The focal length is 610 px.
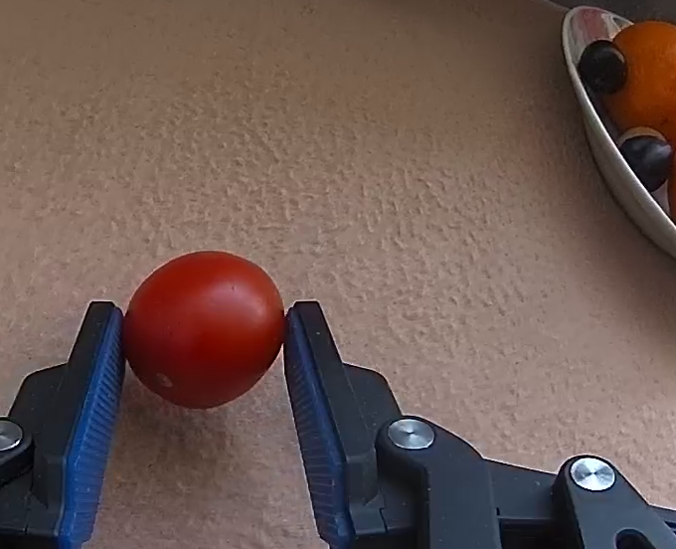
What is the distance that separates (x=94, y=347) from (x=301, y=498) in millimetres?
62

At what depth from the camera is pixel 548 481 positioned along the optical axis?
0.280 feet

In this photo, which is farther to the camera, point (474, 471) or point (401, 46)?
point (401, 46)

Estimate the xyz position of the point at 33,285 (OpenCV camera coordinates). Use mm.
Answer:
(-69, 4, 127)

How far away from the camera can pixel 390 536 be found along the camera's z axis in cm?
7.6

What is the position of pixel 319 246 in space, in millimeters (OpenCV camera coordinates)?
(-5, -8, 170)

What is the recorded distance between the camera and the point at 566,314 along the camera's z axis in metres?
0.202

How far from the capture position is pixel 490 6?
10.97 inches

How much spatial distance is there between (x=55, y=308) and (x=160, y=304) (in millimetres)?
35

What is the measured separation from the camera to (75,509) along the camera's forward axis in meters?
0.072

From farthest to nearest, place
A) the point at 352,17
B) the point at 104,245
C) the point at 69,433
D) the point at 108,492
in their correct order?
the point at 352,17 → the point at 104,245 → the point at 108,492 → the point at 69,433

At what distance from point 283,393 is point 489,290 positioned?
3.13 inches

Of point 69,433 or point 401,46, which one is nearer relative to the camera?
point 69,433

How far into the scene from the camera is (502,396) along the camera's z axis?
0.174m

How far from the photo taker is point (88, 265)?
0.137m

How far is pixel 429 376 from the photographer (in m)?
0.166

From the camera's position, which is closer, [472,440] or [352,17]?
[472,440]

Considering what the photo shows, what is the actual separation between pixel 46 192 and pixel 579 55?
24.2 centimetres

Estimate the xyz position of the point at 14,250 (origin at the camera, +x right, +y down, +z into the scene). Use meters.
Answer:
(-0.075, -0.004, 0.129)

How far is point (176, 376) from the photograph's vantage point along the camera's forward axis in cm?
11.0

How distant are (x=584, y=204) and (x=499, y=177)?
47 mm

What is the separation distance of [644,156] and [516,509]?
193 mm

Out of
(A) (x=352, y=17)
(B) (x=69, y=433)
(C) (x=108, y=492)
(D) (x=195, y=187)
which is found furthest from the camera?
(A) (x=352, y=17)
